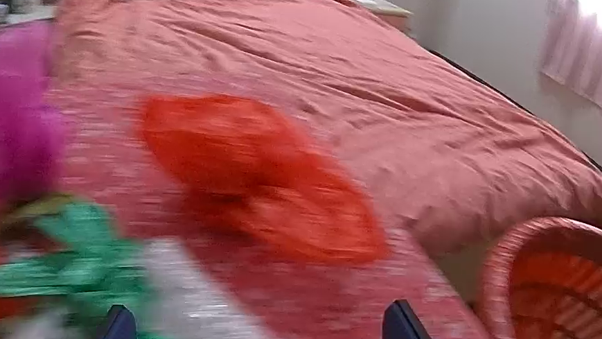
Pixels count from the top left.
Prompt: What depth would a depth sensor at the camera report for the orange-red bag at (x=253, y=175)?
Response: 26.8 cm.

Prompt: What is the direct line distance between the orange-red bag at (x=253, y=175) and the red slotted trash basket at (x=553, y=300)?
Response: 36.4 cm.

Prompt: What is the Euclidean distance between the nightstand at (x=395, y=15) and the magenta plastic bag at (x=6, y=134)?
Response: 258.1 cm.

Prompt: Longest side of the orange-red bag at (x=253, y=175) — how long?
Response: 16.1 cm.

